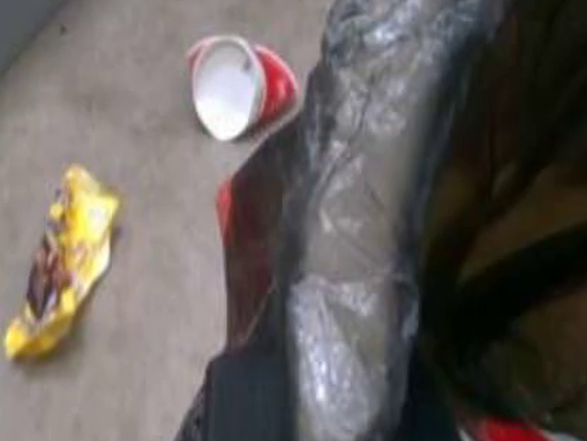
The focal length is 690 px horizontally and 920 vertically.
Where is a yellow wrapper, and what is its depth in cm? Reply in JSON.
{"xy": [71, 260], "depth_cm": 68.3}
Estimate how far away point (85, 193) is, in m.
0.727
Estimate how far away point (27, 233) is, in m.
0.744
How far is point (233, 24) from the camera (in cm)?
105.3
